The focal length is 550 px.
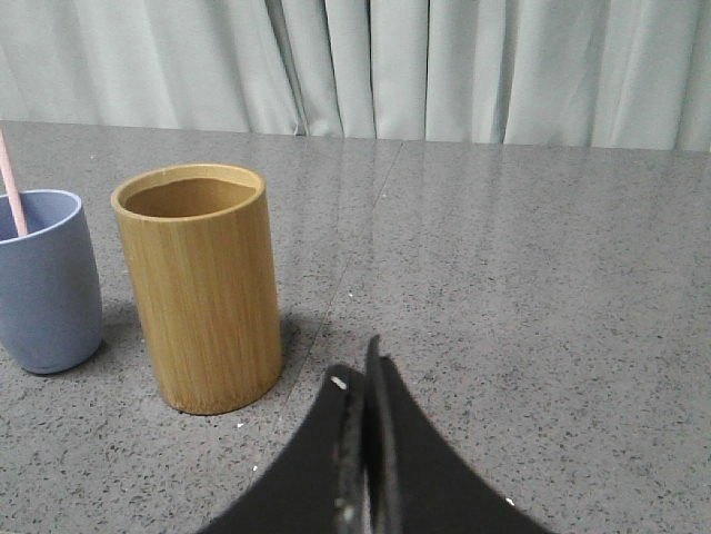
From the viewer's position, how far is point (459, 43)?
2.337 feet

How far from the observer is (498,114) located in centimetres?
74.9

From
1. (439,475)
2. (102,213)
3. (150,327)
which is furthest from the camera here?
(102,213)

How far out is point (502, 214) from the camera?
562 mm

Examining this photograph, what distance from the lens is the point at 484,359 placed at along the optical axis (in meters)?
0.37

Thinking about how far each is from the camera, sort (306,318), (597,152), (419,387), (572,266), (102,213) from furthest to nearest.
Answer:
(597,152) → (102,213) → (572,266) → (306,318) → (419,387)

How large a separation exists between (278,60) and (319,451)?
740mm

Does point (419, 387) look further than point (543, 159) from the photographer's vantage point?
No

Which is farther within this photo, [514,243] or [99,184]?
[99,184]

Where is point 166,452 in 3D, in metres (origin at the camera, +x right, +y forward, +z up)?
(-0.104, 0.308, -0.110)

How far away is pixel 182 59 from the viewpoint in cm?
79.6

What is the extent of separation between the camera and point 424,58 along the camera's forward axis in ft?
2.38

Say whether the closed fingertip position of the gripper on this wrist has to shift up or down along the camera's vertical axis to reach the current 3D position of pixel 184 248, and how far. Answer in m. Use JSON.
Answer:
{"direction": "up", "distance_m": 0.035}

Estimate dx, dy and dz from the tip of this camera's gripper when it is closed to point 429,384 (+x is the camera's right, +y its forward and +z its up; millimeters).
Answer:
(46, 232, -51)

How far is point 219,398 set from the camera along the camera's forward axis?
1.066 ft

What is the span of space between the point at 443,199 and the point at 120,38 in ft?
1.81

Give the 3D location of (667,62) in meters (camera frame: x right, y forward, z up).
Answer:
(0.379, 0.664, 0.230)

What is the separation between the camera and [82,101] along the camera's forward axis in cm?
87.0

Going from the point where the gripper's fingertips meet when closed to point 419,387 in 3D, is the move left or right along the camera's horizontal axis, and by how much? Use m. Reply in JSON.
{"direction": "right", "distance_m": 0.040}

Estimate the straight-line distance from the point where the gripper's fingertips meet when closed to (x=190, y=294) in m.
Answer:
0.19

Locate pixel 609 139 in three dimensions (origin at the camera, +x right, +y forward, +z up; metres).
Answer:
(0.339, 0.726, 0.151)

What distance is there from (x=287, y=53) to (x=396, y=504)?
0.76 m

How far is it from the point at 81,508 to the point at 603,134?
710 millimetres

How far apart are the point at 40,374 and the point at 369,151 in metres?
0.49

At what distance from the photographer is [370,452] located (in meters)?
0.10

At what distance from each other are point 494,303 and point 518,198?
0.684ft
